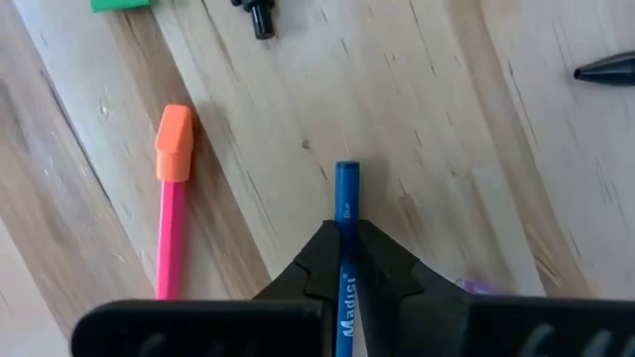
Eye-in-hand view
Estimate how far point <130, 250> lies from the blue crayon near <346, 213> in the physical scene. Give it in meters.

Around 0.084 meters.

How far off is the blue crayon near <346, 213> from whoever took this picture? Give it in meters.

It's about 0.104 meters away.

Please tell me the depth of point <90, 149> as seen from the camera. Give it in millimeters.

Close to 118 millimeters.

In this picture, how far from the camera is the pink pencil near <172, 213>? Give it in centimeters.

Approximately 11.1 centimeters.

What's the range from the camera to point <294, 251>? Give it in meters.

0.116 meters from the camera.

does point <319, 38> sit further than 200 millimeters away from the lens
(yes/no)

no

